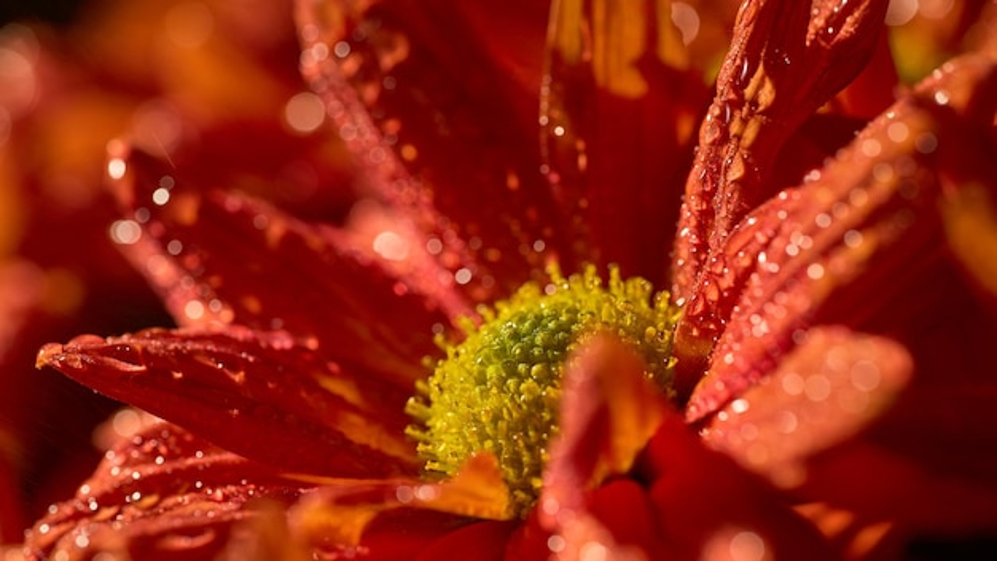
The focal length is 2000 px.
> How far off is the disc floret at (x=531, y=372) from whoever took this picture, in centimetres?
That's 8.4 cm.
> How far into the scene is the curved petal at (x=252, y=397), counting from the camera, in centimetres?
The depth is 8.3 cm.
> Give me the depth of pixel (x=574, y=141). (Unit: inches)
3.5 in from the camera.
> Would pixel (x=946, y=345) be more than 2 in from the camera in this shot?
yes
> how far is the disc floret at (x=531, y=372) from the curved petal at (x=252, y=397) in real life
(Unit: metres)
Straight line: 0.012 m.
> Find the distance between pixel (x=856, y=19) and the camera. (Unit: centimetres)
It's 7.6 cm away.
